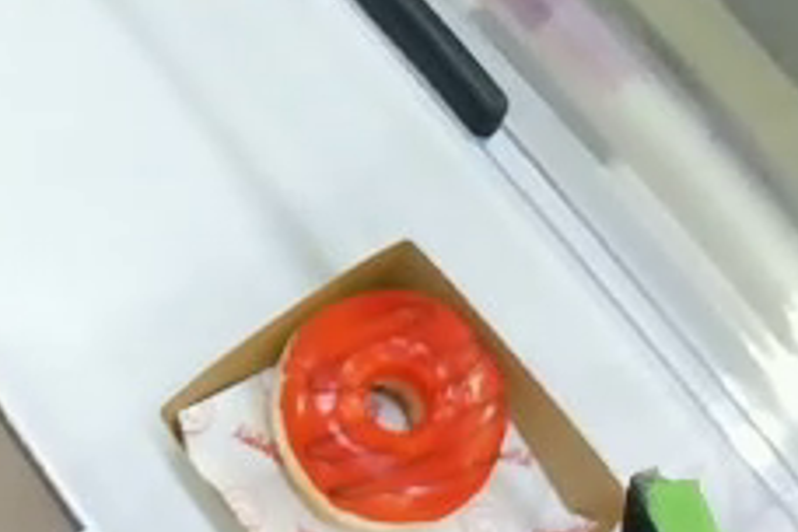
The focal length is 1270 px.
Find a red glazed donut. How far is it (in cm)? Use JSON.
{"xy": [365, 470], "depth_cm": 46.0}
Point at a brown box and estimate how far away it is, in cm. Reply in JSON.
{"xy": [568, 460], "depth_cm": 48.4}
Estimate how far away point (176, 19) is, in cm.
57.5
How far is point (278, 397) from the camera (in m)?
0.47
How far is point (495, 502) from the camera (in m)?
0.49
